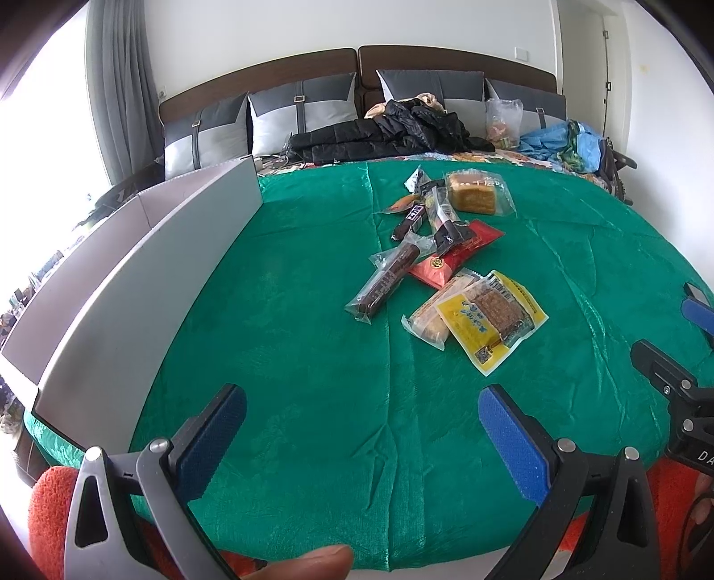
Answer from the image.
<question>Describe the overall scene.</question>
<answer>A bed with a brown headboard and grey and white cushions is covered by a green sheet. A pile of packaged food lies on the sheet, with a long white box to the left and a black jacket near the cushions. Black gripper jaws with blue pads reach in from the bottom of the view.</answer>
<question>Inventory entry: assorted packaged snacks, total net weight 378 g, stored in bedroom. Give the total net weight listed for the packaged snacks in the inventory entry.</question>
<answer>The listed total net weight is 378 g.</answer>
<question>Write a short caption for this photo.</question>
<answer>Packaged snacks on a green-covered bed</answer>
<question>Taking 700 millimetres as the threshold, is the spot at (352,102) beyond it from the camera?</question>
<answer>yep</answer>
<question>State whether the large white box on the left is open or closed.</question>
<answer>The white box is open at the top.</answer>
